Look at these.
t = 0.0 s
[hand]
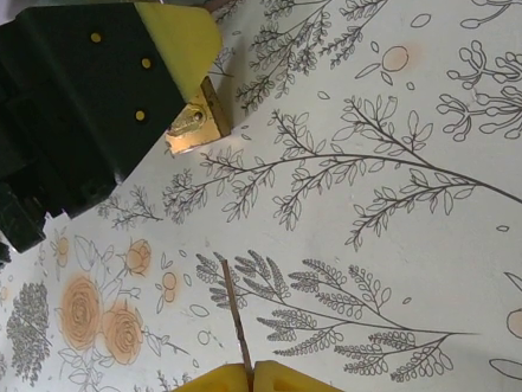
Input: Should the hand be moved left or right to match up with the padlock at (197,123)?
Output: Left, no doubt.
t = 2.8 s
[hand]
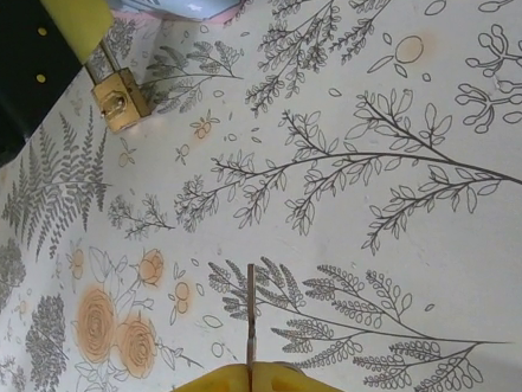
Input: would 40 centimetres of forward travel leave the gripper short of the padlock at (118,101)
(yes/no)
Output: No
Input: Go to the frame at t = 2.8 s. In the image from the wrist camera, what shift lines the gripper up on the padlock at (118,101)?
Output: I'd say 6.2 centimetres left and 2.5 centimetres up.
